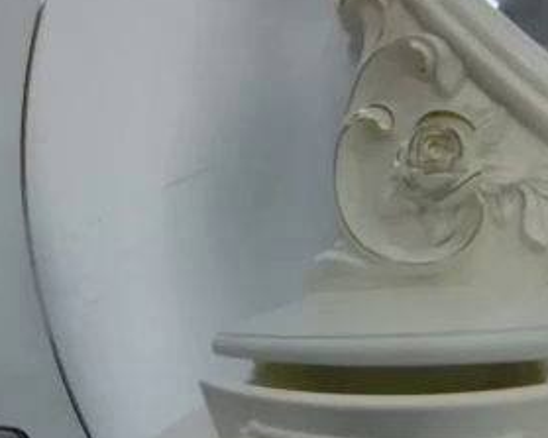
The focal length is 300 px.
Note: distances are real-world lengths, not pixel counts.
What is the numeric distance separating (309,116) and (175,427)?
327mm

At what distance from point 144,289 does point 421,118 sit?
1.422 ft

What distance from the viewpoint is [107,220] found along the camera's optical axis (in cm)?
52.1

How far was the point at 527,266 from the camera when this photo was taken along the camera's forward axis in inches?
6.51

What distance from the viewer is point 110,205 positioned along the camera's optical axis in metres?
0.51

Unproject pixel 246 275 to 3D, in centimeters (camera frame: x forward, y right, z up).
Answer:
(35.3, -3.3, -6.4)

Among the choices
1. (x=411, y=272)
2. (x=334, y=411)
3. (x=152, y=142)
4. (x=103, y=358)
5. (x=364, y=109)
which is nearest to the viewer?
(x=334, y=411)

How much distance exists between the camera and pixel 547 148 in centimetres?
16.8

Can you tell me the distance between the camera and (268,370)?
14.0cm

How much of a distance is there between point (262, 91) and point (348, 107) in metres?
0.14

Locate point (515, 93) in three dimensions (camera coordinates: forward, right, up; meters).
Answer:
(0.174, 0.158, 0.105)

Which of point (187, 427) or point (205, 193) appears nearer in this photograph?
point (187, 427)

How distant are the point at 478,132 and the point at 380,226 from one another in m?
0.10

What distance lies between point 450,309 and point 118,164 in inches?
20.61

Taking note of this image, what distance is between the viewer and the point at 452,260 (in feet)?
0.64

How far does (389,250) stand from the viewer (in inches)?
8.66

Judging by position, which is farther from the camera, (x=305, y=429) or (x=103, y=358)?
(x=103, y=358)

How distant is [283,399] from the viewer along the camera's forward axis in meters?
0.10

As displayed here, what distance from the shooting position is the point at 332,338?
0.11 meters

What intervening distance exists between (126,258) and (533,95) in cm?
53.9

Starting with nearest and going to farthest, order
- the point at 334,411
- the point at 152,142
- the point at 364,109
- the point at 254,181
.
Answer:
the point at 334,411, the point at 364,109, the point at 254,181, the point at 152,142

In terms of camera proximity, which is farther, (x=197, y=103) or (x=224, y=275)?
(x=197, y=103)

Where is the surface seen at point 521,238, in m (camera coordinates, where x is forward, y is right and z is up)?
(0.171, 0.175, -0.001)
